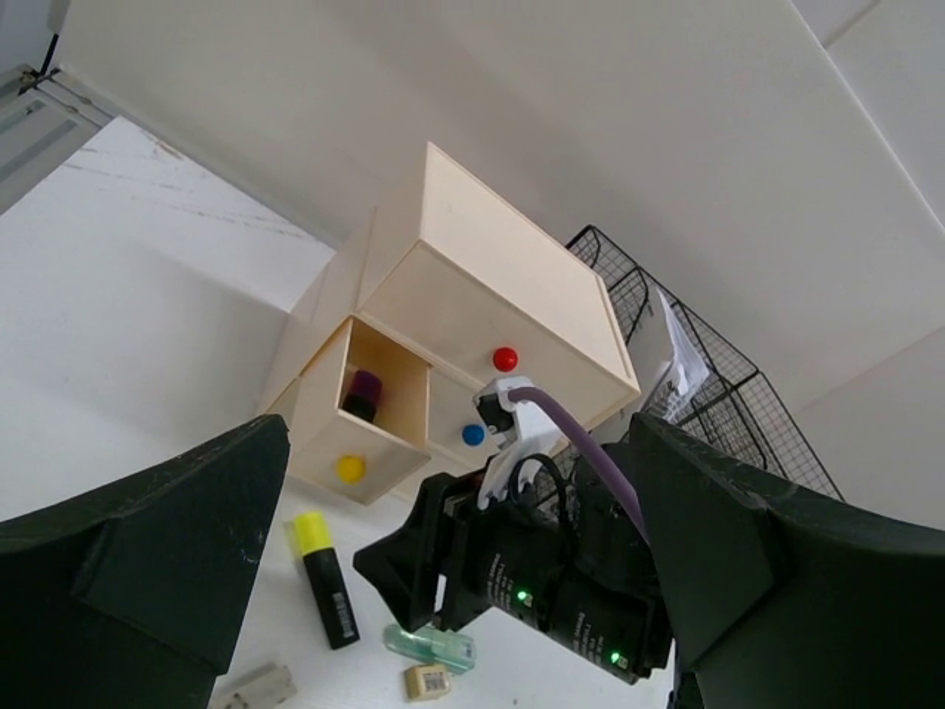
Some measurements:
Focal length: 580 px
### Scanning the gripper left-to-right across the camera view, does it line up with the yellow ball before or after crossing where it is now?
before

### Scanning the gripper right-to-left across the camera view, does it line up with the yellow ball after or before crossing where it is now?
after

